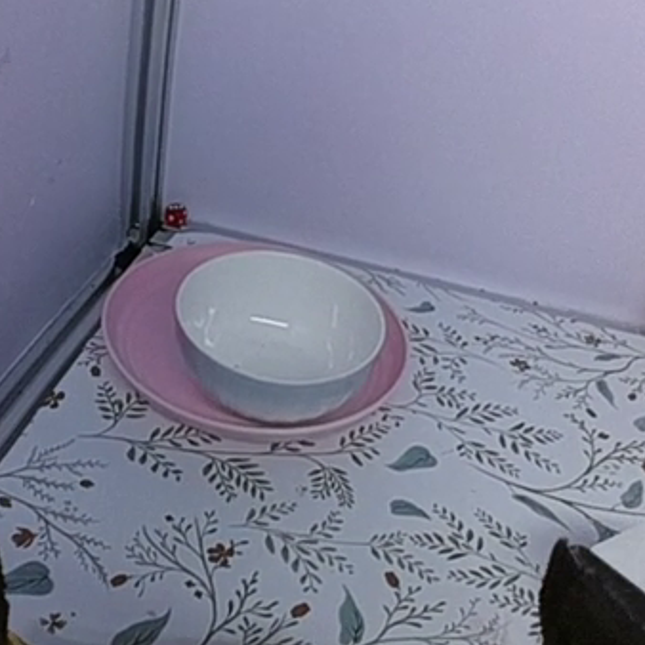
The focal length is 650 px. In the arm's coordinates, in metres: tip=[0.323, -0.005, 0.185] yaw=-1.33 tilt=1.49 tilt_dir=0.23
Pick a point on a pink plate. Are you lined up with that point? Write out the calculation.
Pink plate: pixel (136, 319)
Spot straight below the gripper: below the picture
Gap right in the picture ≈ -0.065 m
Gap up in the picture ≈ 0.285 m
Picture right, in the arm's axes = (cos(yaw), sin(yaw)) = (cos(-1.33), sin(-1.33)) = (0.238, -0.971)
Picture up, in the arm's axes = (-sin(yaw), cos(yaw)) = (0.971, 0.238)
Move = gap right × picture right + gap up × picture up = -0.065 × (0.238, -0.971) + 0.285 × (0.971, 0.238) = (0.261, 0.131) m
Target = tip + move = (0.323, -0.005) + (0.261, 0.131) = (0.584, 0.126) m
Length of the move = √(0.261² + 0.131²) = 0.292 m
Lined up (within 0.02 m)? 0.292 ≥ 0.02, so no
